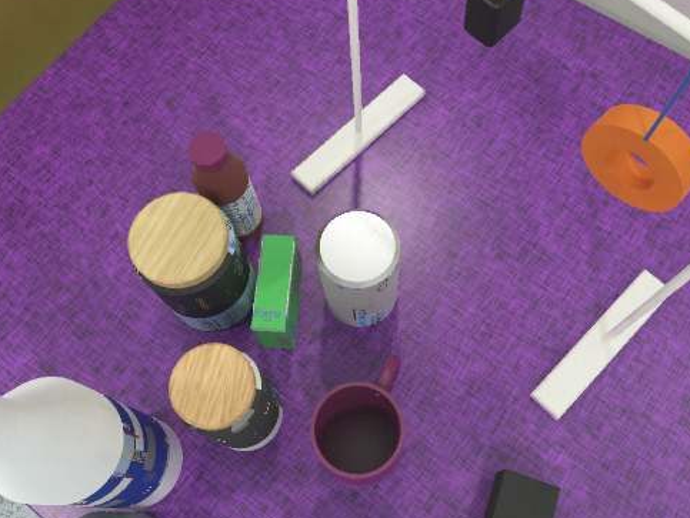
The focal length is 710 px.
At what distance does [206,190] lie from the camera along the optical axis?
57.9 cm

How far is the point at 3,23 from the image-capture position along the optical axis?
713 mm

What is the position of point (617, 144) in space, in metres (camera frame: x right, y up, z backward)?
(0.159, 0.067, -0.409)

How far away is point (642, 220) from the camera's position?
0.668 metres

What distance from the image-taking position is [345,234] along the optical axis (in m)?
0.544

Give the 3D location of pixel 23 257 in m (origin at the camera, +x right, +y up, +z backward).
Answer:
(-0.309, 0.002, -0.683)

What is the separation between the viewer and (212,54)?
75.5 centimetres

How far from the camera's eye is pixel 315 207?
2.256 feet

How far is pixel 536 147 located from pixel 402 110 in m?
0.139

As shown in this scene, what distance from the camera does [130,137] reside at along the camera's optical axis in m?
0.724

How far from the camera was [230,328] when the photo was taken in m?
0.649

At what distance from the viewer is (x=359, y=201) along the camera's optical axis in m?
0.688

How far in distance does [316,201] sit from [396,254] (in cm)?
17.4

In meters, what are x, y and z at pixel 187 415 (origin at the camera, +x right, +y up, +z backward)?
(-0.106, -0.105, -0.478)
